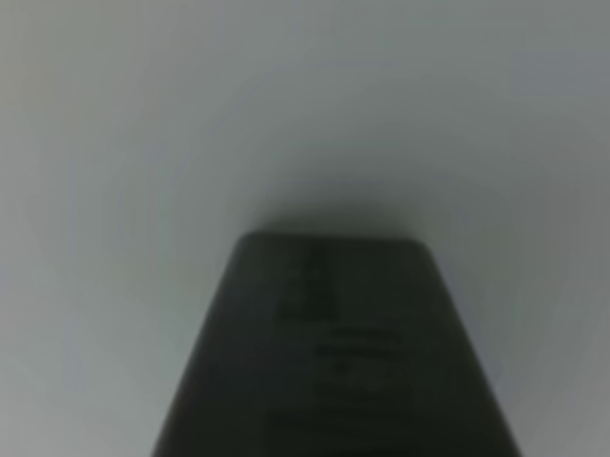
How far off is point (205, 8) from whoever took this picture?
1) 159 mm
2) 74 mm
1

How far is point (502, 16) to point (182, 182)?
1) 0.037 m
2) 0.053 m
2

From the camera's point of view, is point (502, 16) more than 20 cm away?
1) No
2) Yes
1

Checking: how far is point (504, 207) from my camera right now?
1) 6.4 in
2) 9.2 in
1

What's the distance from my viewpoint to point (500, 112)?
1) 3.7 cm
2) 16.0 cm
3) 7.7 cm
2

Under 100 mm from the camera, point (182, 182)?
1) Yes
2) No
2

